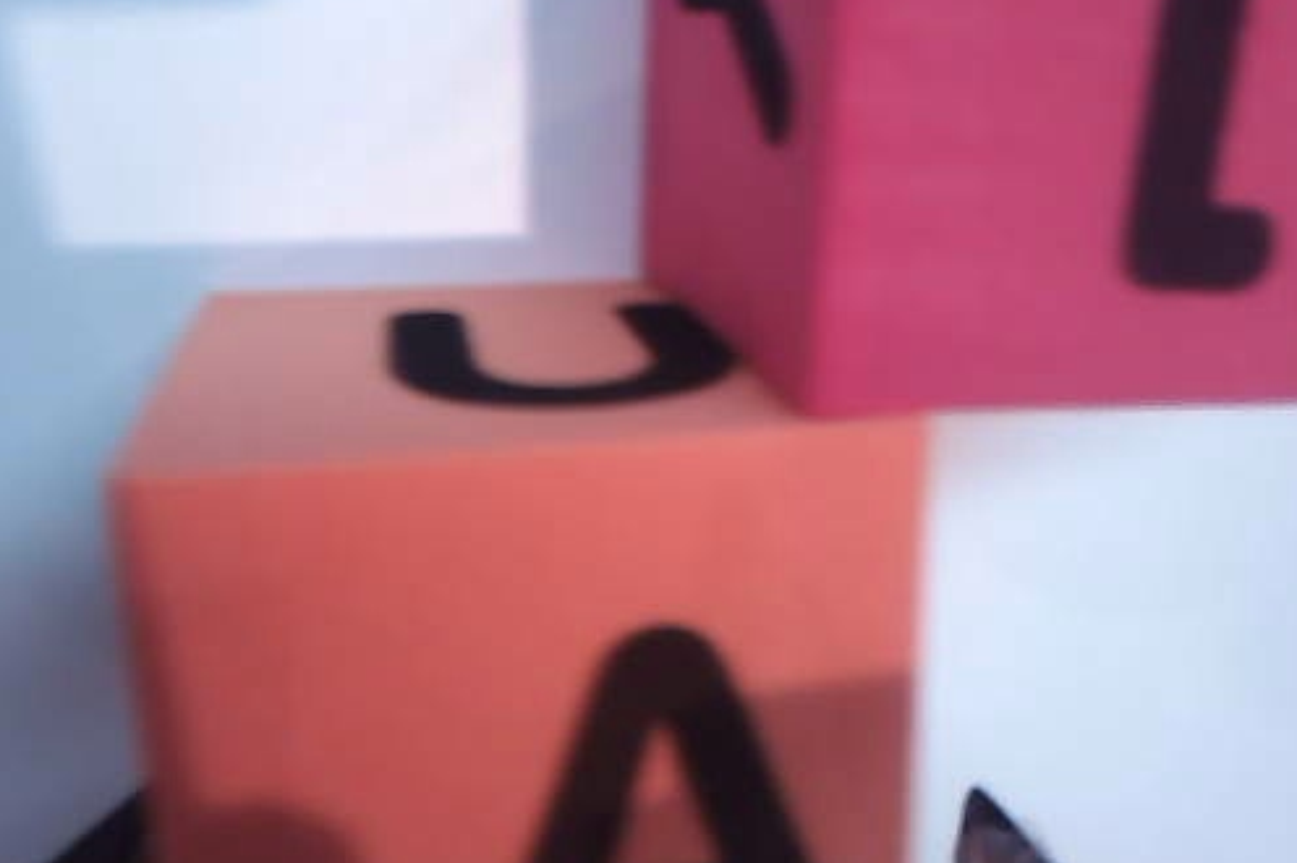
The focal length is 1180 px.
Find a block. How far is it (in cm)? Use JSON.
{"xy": [521, 634], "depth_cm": 7.7}
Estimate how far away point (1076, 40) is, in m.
0.08
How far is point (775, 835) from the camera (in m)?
0.08
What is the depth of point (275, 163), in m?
0.12
